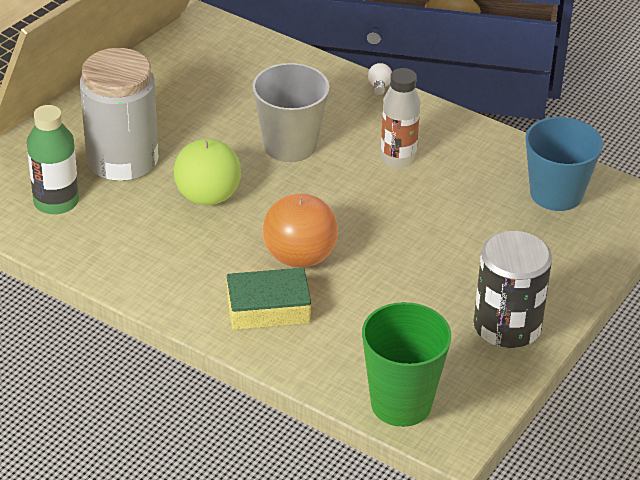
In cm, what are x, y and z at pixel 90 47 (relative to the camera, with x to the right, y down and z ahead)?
(-27.8, -23.4, 218.6)

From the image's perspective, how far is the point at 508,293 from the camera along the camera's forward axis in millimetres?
1870

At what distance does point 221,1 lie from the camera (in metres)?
3.13

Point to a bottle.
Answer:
(52,162)

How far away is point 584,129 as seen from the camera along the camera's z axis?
2093 mm

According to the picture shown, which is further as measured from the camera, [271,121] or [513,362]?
[271,121]

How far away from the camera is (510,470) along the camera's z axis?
262.5 centimetres

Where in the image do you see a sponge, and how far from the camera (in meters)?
[268, 298], 1.930 meters

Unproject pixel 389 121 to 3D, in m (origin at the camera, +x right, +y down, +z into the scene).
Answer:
(0.081, -0.139, 2.108)

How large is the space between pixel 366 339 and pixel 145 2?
0.62 m

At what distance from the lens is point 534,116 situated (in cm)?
320.6

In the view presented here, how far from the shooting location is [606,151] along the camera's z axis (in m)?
3.17

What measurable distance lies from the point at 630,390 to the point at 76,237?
3.460 ft

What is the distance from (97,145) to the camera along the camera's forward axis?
6.840ft

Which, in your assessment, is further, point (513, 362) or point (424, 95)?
point (424, 95)

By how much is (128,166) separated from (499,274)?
0.49m

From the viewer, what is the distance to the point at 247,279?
6.400ft

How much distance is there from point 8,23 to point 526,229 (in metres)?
0.74

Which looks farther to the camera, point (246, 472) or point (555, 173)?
point (246, 472)
